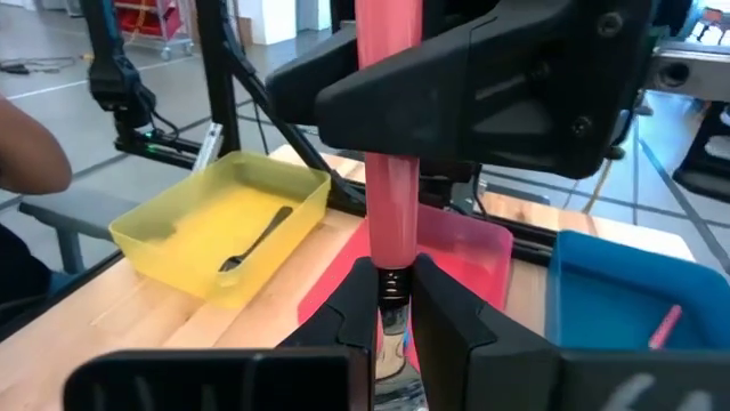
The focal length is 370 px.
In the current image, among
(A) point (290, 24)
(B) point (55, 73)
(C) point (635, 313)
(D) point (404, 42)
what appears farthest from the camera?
(A) point (290, 24)

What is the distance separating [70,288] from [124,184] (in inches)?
74.37

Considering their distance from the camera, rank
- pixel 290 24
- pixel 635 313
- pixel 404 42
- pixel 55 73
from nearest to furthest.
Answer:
pixel 404 42 → pixel 635 313 → pixel 55 73 → pixel 290 24

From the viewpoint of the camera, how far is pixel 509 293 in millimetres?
484

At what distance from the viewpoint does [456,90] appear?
88mm

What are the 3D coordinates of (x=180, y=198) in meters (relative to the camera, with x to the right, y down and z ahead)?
(-0.264, -0.014, 0.535)

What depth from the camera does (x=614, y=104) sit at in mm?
95

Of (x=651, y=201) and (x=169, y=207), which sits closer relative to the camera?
(x=169, y=207)

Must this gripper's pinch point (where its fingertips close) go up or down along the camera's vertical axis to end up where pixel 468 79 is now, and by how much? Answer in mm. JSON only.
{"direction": "up", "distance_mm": 49}

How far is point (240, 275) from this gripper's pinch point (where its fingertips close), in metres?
0.338

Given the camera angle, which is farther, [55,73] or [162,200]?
[55,73]

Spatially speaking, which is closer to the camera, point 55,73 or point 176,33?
point 55,73

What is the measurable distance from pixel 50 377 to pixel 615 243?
65.0cm

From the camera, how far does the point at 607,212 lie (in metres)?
2.222

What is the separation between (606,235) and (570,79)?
2.030 feet

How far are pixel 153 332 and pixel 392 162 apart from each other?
0.414m

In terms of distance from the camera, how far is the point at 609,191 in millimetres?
2440

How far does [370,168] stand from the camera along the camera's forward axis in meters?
0.092

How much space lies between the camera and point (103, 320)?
1.328 feet

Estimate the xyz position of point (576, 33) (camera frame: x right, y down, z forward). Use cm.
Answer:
(5.4, -4.4, 9.2)

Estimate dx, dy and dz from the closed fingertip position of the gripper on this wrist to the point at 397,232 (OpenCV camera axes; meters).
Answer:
(-0.001, -0.012, -0.013)

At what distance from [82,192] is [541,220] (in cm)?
87.6

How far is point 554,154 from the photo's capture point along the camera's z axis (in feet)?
0.352

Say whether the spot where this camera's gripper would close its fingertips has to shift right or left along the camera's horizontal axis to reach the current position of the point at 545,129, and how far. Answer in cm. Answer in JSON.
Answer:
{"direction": "right", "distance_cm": 4.2}

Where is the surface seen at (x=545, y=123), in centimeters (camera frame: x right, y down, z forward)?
(5.3, -2.4, 10.5)

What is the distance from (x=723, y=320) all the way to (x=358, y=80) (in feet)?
1.780

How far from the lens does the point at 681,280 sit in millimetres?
460
